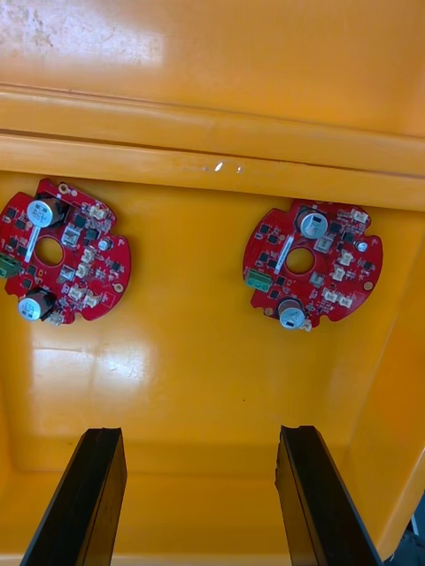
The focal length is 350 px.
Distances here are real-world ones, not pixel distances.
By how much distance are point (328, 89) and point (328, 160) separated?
76 mm

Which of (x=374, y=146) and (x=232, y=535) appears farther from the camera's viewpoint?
(x=232, y=535)

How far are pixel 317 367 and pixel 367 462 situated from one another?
3.82 inches

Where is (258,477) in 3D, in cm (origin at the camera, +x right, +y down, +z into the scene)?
(5.1, 19.0, 32.3)

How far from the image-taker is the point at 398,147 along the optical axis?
153mm

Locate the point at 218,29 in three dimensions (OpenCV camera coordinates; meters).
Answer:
(0.008, -0.134, 0.188)

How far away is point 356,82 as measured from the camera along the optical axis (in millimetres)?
201

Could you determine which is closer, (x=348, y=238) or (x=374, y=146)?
(x=374, y=146)

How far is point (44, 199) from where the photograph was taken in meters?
0.201

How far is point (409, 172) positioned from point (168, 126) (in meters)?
0.111

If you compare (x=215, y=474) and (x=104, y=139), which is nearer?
(x=104, y=139)

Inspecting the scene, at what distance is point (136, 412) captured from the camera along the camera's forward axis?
11.40 inches

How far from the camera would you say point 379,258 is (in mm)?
229

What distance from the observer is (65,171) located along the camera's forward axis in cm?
15.3

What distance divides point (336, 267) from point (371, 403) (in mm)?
139

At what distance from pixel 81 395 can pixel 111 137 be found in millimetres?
213

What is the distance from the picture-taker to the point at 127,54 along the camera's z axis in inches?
7.49

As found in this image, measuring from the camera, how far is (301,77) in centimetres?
19.8

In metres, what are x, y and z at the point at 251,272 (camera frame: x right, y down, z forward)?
(0.031, -0.001, 0.233)

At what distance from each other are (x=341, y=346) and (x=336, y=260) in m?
0.080

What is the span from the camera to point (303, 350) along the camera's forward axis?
0.890 feet

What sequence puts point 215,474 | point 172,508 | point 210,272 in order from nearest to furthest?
point 210,272, point 172,508, point 215,474

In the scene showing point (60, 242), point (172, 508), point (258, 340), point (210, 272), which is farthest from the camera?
point (172, 508)
